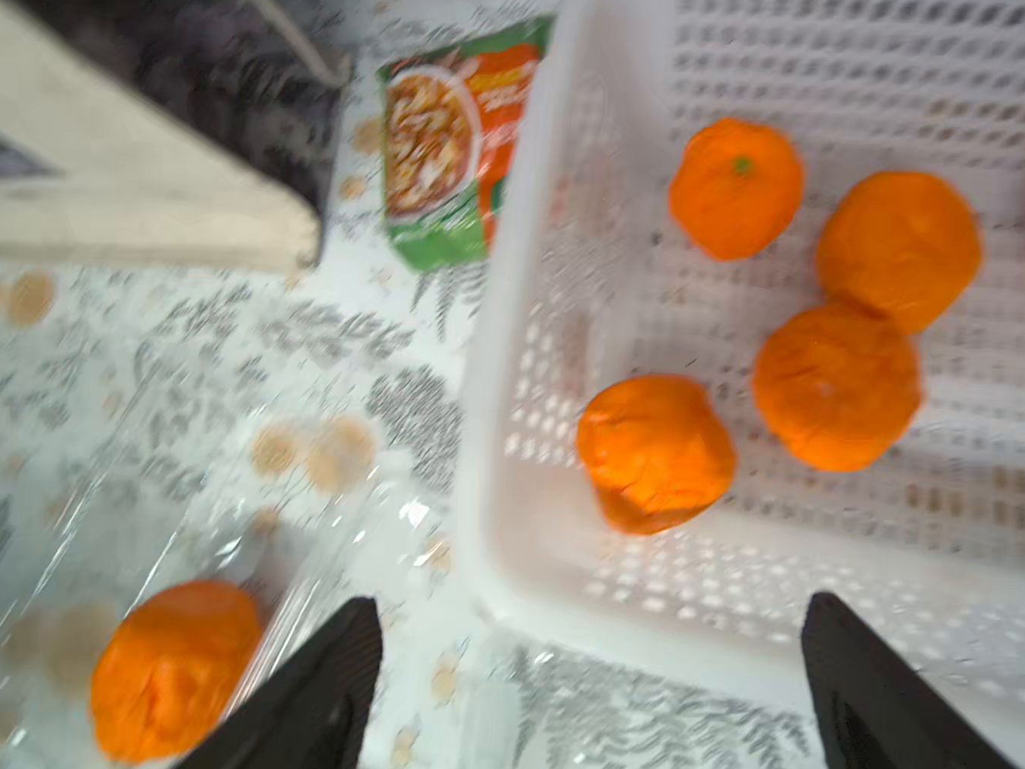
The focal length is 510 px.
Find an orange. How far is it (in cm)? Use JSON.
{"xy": [656, 451], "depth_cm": 20.3}
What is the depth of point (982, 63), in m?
0.235
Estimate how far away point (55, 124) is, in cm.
23.7
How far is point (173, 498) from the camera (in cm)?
30.4
